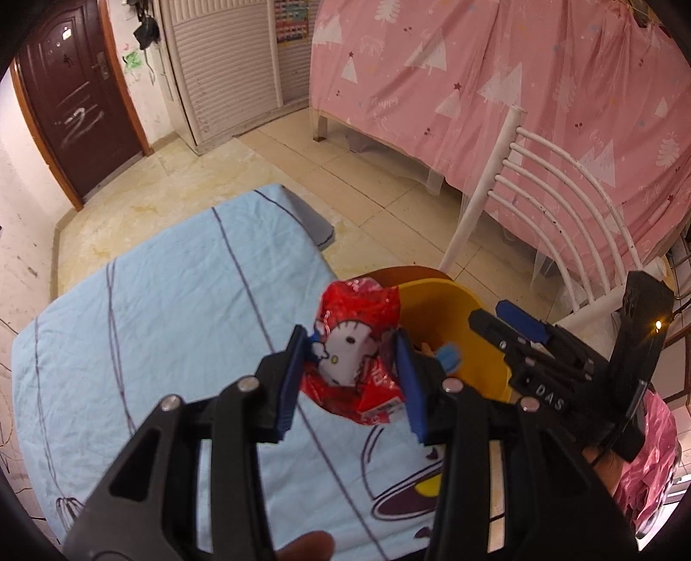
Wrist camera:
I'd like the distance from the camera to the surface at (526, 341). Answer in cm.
14.9 cm.
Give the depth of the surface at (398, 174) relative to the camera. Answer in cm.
145.4 cm.
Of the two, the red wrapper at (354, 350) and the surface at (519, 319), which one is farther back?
The surface at (519, 319).
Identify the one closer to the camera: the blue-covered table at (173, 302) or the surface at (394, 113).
The blue-covered table at (173, 302).
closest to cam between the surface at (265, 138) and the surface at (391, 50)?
The surface at (391, 50).
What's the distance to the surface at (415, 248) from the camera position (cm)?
121.9 cm.
